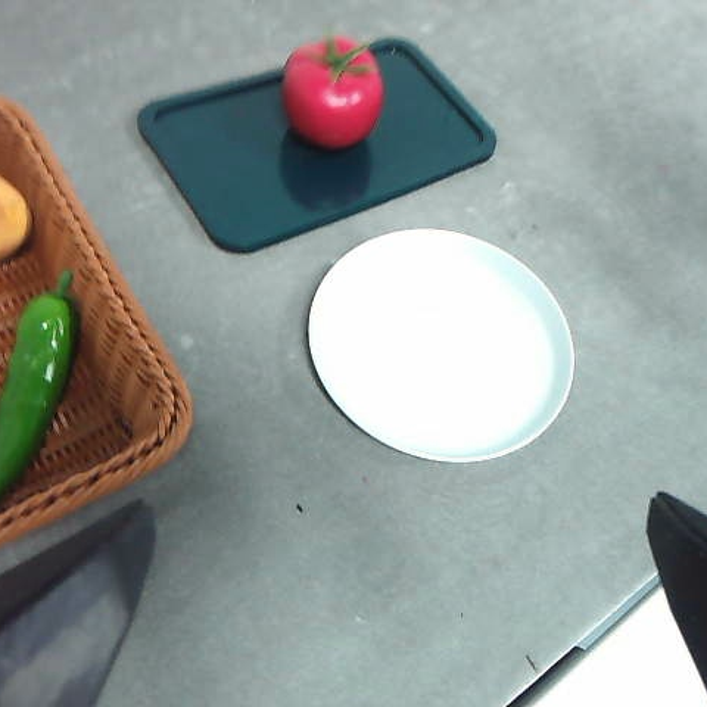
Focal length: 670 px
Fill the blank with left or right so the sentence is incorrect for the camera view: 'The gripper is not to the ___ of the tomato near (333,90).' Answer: Right.
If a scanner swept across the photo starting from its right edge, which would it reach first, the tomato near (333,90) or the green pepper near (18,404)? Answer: The tomato.
